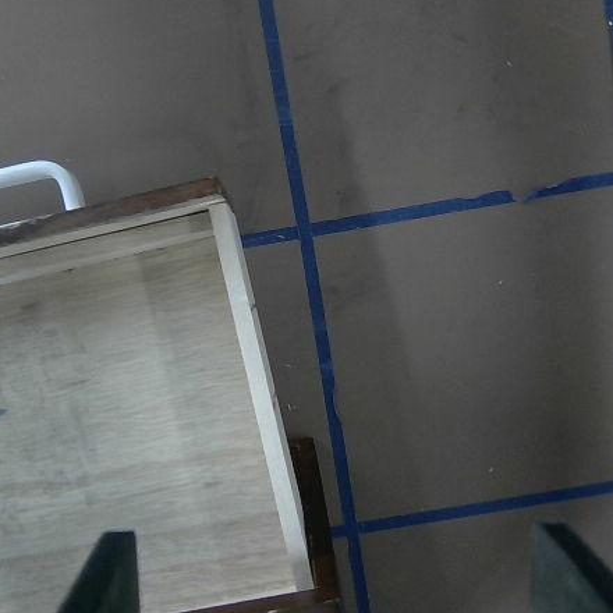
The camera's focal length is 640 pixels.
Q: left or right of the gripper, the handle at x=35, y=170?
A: left
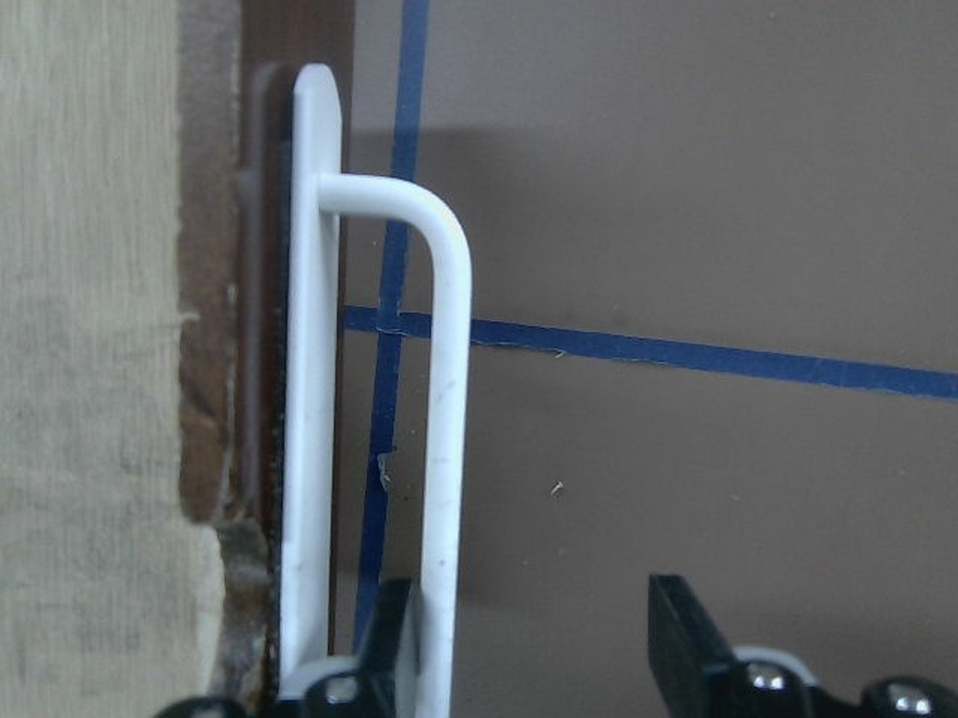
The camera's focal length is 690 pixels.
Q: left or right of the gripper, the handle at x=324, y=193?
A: left
